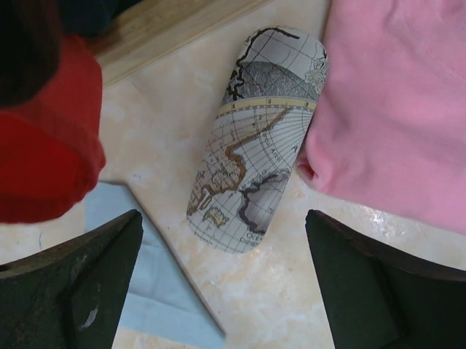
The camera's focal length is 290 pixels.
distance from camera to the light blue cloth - 24.5 cm.
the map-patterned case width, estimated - 5.8 cm.
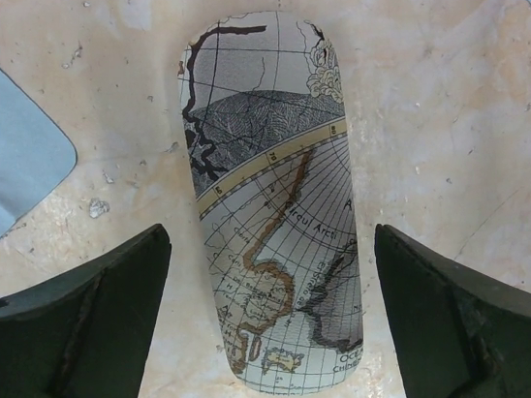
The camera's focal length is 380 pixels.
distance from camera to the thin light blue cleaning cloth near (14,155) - 15.9 cm.
